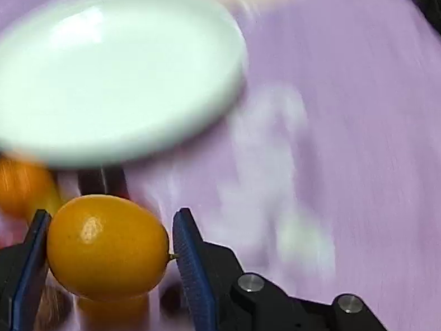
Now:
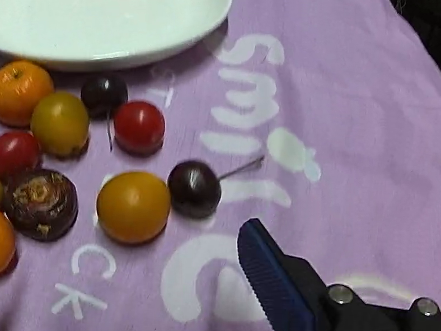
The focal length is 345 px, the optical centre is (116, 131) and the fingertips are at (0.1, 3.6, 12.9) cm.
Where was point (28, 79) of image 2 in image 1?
[28, 178]
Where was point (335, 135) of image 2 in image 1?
[358, 202]
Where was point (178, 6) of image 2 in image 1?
[186, 69]
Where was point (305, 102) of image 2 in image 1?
[326, 165]
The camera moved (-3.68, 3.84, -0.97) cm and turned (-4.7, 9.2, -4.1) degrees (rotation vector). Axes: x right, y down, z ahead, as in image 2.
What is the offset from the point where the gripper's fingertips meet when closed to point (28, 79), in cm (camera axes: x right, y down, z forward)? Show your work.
Same point in image 1: (28, 178)
Lens distortion: small
Without the rotation = (28, 178) rotated by (4.7, -9.2, 4.1) degrees = (-36, 142)
Parallax in x = -36 - 28 = -64 px
Pixels from centre = -36 - 116 = -152 px
Depth = (focal length * move right - pixels from centre * move ahead) / parallax = (345 * (-3.68) - (-152) * (-0.97)) / (-64) = (-1269.6 - 147.44) / (-64) = -1417.04 / (-64) = 22.1 cm
Right of the camera ≈ -5.8 cm
Down from the camera ≈ -3.5 cm
From the fingertips = (right, down, depth) - fingertips = (-5.8, -3.5, 22.1) - (0.1, 3.6, 12.9) = (-5.9, -7.1, 9.2) cm
Between the fingers? no
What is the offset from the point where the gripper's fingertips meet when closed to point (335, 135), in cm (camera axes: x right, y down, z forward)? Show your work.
Same point in image 1: (358, 202)
Lens distortion: too large to triangulate
Depth ≈ 20.9 cm
Right of the camera ≈ 15.6 cm
Down from the camera ≈ 0.3 cm
From the fingertips = (right, down, depth) - fingertips = (15.6, 0.3, 20.9) - (0.1, 3.6, 12.9) = (15.5, -3.3, 8.0) cm
Between the fingers? no
